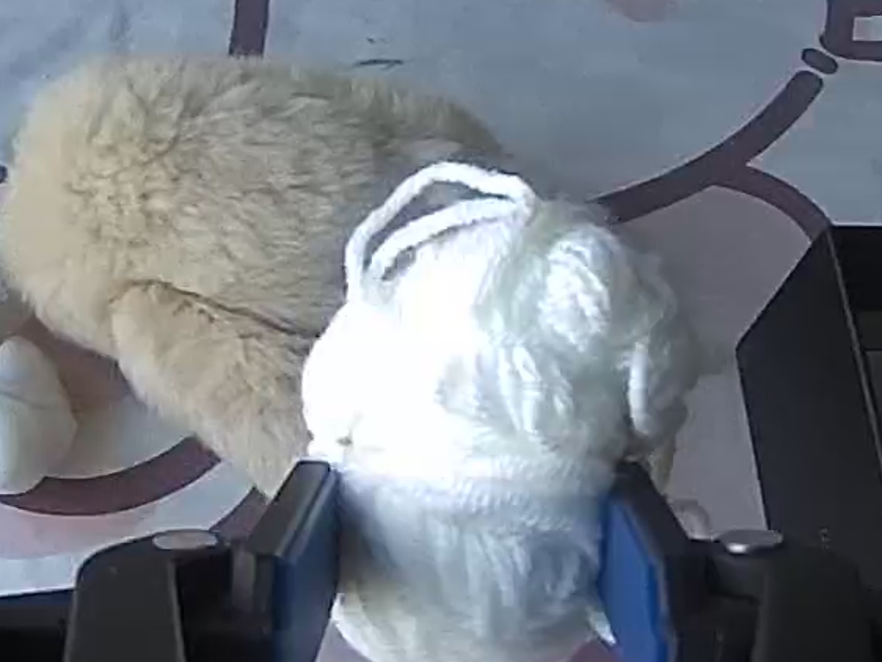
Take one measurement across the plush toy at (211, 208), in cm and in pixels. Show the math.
Real span ≈ 9.2 cm
Edge pixels: (111, 360), (306, 68)
Span in pixels = √((306 − 111)² + (360 − 68)²) = 351 px
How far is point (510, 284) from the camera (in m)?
0.141
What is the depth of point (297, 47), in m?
0.394
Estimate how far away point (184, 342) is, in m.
0.275
